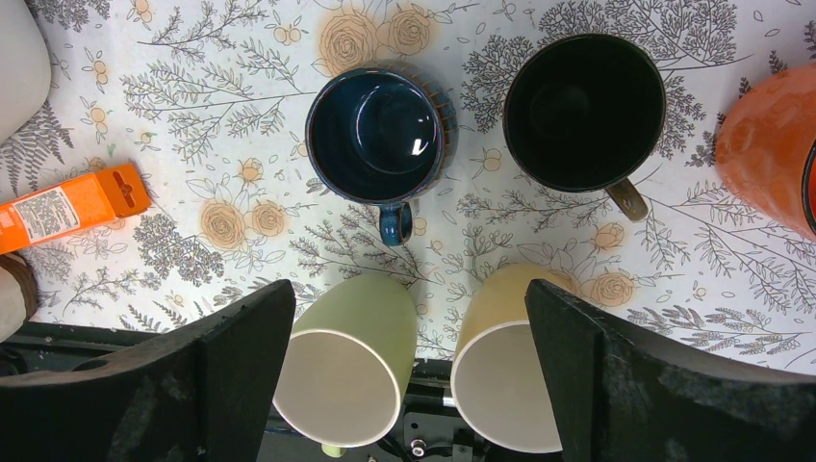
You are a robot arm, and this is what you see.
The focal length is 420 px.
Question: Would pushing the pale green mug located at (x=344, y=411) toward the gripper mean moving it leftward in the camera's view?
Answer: no

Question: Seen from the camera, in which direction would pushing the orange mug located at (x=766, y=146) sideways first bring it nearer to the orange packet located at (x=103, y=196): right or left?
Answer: left

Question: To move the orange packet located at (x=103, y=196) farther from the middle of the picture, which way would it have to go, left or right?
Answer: left

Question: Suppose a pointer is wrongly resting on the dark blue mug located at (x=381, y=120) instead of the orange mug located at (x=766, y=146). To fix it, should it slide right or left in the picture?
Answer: right

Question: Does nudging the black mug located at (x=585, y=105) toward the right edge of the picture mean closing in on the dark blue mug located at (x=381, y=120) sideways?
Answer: no

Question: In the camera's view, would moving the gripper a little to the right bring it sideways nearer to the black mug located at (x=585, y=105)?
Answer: yes

